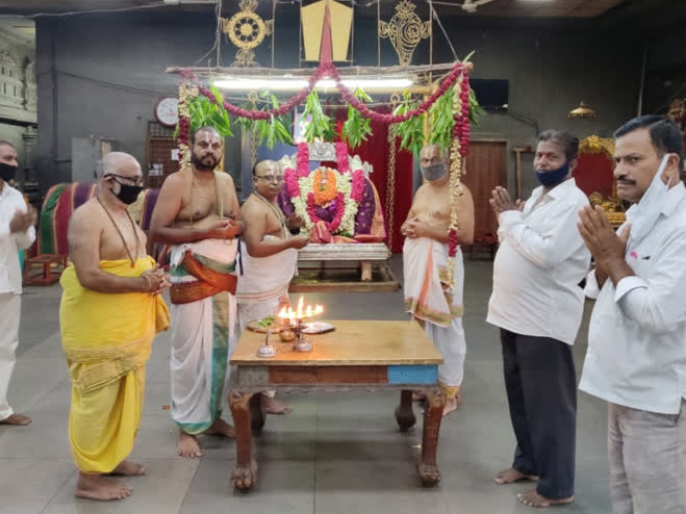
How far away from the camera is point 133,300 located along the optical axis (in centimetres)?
313

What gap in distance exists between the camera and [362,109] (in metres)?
4.53

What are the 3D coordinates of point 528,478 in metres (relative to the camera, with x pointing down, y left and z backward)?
(1.18, -0.99, -3.39)

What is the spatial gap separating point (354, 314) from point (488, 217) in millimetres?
6072

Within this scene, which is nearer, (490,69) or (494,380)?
(494,380)

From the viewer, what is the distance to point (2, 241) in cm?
378

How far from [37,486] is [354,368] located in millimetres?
1750

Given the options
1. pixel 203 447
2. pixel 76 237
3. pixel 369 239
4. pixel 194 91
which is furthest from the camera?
pixel 369 239

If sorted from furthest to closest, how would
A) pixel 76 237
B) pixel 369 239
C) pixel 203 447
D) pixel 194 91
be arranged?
1. pixel 369 239
2. pixel 194 91
3. pixel 203 447
4. pixel 76 237

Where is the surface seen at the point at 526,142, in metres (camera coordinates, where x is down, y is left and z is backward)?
(-2.28, -3.63, -12.54)

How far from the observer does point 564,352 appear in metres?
3.00

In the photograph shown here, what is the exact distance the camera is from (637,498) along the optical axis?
6.73 feet

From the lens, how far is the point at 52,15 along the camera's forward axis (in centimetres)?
1092

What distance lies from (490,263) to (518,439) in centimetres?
867

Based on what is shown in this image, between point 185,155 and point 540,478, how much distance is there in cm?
293

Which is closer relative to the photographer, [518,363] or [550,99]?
[518,363]

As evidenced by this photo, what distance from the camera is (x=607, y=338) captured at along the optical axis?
2.11 m

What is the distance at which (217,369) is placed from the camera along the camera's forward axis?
387 cm

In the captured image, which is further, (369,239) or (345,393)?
(369,239)

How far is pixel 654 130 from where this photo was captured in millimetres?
1986

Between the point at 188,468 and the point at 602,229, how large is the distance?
2.56 metres

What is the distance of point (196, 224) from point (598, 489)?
105 inches

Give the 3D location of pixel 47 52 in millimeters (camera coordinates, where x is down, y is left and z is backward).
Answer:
(-3779, 5462, -11529)
